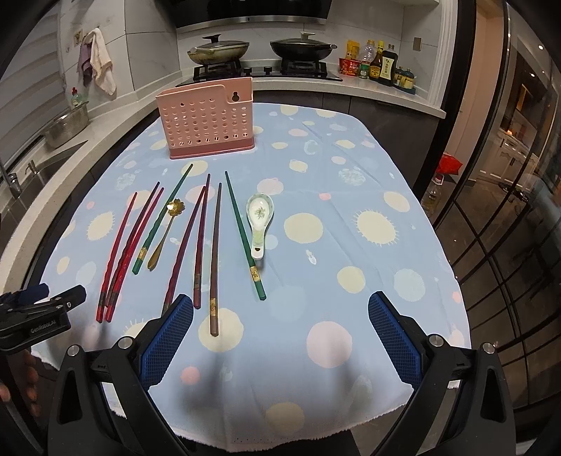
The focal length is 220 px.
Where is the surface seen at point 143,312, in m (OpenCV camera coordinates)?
(-0.154, 0.086, 0.197)

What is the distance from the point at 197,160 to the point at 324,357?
0.392 meters

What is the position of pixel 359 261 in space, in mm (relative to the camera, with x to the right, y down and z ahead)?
(95, 31, 253)

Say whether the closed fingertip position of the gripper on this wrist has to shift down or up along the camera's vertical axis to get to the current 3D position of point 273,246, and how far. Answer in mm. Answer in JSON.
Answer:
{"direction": "up", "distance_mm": 24}

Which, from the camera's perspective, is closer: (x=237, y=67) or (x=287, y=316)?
(x=287, y=316)

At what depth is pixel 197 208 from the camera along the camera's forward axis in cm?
30.3

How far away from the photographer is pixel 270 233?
0.909 ft

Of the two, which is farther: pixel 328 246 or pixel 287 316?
pixel 328 246

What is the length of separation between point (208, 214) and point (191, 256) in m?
0.072

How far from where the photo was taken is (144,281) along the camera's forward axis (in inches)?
8.75

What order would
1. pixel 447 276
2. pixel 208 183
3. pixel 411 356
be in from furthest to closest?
1. pixel 208 183
2. pixel 447 276
3. pixel 411 356

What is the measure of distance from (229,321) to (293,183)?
0.232 meters

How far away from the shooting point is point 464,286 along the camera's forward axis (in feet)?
3.371

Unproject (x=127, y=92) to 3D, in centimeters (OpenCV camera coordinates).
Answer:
(-68.1, -63.2, 61.7)

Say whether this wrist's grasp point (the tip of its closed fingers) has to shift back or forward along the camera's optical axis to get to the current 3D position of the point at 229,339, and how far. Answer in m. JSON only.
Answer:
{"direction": "forward", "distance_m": 0.059}

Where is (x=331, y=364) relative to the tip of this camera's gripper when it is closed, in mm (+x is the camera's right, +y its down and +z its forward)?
(45, 84, 46)

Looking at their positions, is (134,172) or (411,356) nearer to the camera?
(411,356)

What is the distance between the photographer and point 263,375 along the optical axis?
0.167 m

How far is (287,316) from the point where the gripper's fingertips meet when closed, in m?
0.090

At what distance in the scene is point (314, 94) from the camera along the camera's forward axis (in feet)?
2.434

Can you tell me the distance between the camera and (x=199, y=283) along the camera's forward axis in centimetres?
22.5

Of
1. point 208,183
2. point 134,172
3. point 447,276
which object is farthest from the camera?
point 134,172

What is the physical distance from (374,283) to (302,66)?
1090 millimetres

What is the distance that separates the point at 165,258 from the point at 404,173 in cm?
120.8

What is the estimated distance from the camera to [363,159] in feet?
1.350

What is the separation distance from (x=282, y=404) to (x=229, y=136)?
43.1 cm

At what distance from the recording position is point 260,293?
0.720ft
